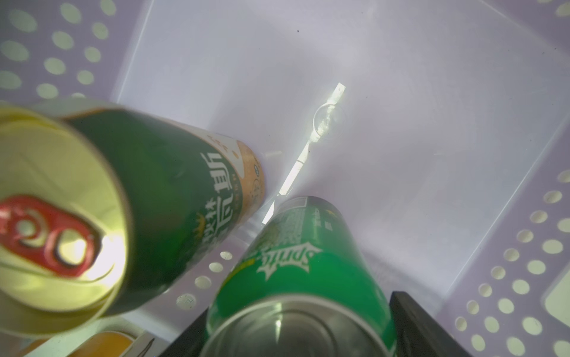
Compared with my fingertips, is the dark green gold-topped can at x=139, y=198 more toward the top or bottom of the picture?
top
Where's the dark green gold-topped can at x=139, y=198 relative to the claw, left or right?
left
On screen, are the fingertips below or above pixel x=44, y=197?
below
